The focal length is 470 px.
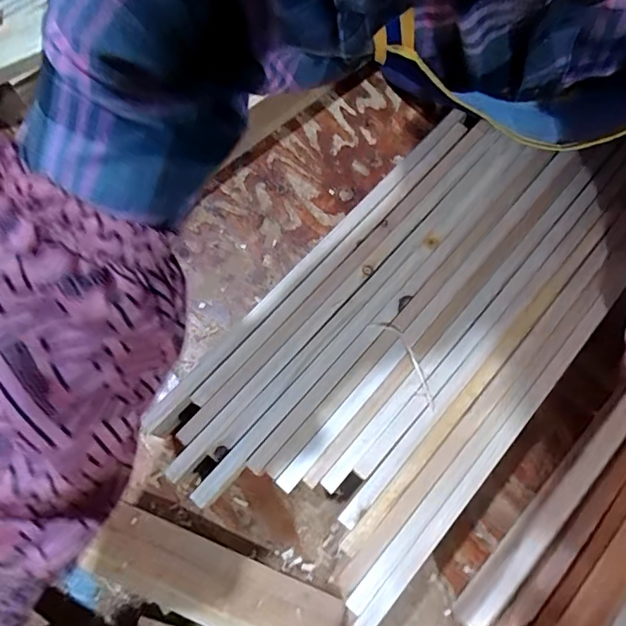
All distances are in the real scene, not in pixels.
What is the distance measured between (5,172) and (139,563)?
0.342m

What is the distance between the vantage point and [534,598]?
14.91 inches

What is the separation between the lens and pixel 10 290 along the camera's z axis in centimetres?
21.4

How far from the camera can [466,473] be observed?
16.24 inches

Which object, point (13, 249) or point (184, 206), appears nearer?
point (13, 249)

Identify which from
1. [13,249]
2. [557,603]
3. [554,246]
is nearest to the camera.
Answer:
[13,249]

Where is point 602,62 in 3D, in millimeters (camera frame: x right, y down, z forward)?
(166, -144, 270)

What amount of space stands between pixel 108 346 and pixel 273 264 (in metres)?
0.315

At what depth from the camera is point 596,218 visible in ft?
1.613

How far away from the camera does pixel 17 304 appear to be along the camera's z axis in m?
0.217

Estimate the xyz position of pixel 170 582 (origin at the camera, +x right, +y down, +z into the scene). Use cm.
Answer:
(-12.3, 23.4, 40.9)

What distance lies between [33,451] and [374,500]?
273 millimetres

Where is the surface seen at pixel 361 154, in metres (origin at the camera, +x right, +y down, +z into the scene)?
(0.061, -0.197, 0.589)

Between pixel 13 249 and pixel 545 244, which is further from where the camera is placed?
pixel 545 244

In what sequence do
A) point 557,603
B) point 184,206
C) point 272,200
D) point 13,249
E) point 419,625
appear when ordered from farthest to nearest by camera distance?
point 272,200 → point 419,625 → point 557,603 → point 184,206 → point 13,249

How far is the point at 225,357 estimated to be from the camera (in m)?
0.449

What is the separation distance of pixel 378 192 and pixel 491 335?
0.621ft

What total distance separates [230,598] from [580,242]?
47.7 centimetres

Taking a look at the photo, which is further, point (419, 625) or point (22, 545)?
point (419, 625)

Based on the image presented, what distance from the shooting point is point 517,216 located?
49.4 cm

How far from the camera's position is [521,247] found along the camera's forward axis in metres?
0.484

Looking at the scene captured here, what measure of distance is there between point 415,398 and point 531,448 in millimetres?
143

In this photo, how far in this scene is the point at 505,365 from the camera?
442 mm
